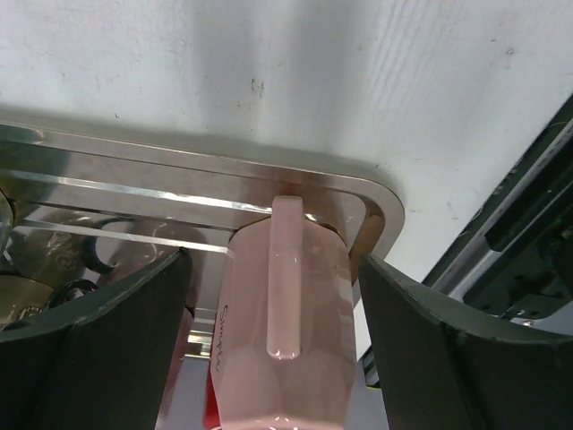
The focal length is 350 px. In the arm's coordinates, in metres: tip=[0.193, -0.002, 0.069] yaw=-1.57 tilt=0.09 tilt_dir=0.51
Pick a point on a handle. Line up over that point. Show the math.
Handle: at (285, 246)
Spot straight below the gripper: (278, 202)
Gap right in the picture ≈ 0.004 m
Gap up in the picture ≈ -0.010 m
Picture right, in the arm's axes = (cos(yaw), sin(yaw)) = (cos(-1.57), sin(-1.57)) = (0.001, -1.000)
Picture up, in the arm's axes = (-sin(yaw), cos(yaw)) = (1.000, 0.001)
Move = gap right × picture right + gap up × picture up = 0.004 × (0.001, -1.000) + (-0.010) × (1.000, 0.001) = (-0.010, -0.004) m
Goal = tip + move = (0.193, -0.002) + (-0.010, -0.004) = (0.183, -0.006) m
Distance to move = √((-0.010)² + (-0.004)²) = 0.011 m
Lined up already (within 0.02 m)? 0.011 < 0.02, so yes
